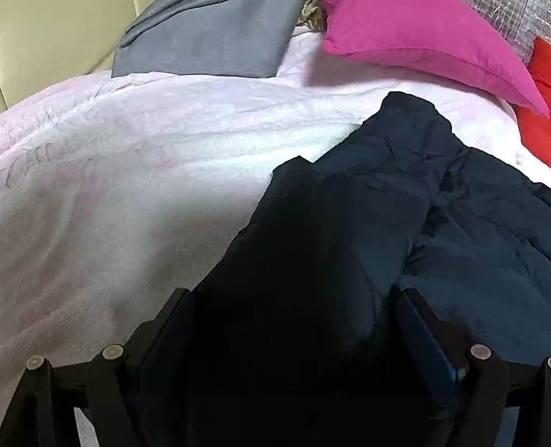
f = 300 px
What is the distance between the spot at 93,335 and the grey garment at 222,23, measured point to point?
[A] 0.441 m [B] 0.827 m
[A] 0.441 m
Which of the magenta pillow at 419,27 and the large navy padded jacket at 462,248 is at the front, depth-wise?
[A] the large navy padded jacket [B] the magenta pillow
[A] the large navy padded jacket
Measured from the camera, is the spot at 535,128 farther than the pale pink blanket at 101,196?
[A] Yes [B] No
[A] Yes
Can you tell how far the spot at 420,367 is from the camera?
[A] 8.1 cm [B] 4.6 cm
[A] 8.1 cm
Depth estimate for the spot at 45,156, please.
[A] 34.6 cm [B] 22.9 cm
[B] 22.9 cm
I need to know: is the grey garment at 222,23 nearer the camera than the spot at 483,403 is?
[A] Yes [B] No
[B] No
